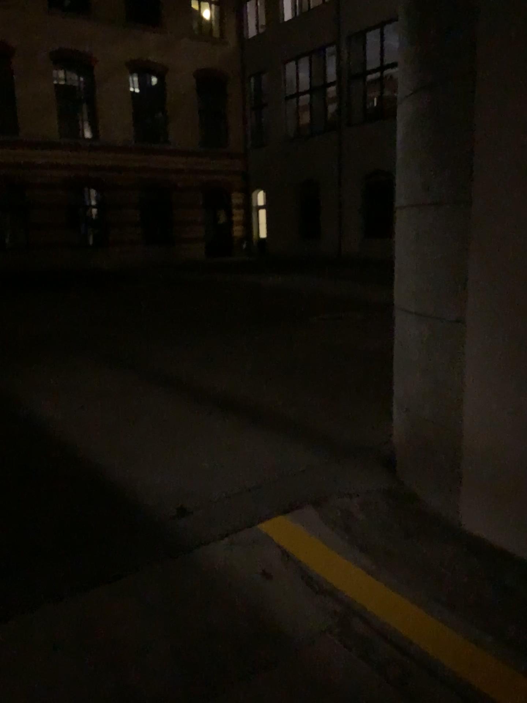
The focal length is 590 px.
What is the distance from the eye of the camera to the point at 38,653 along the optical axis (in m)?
2.01

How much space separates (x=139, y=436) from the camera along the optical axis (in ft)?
13.6

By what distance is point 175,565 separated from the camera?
8.18ft

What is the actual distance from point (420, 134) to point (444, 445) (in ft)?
4.71

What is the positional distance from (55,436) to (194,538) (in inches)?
77.6

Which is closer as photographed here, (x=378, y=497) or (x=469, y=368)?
(x=469, y=368)

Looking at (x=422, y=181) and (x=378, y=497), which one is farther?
(x=378, y=497)

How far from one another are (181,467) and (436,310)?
178 centimetres

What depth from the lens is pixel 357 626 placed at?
83.5 inches

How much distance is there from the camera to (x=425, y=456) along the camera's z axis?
2.94 meters

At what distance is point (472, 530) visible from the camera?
8.68ft

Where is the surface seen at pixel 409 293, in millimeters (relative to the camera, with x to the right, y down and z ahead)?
(745, -253, 2990)

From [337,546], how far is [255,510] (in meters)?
0.50

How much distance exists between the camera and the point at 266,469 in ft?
11.3

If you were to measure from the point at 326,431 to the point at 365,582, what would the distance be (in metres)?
1.73

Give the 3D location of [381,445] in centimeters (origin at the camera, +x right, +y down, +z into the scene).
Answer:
(77, 65, 380)

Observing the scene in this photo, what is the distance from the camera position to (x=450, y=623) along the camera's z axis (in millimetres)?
2117

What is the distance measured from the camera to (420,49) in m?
2.64

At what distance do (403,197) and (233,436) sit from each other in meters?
1.99

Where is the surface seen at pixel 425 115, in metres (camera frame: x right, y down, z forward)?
(0.73, -1.02, 2.62)
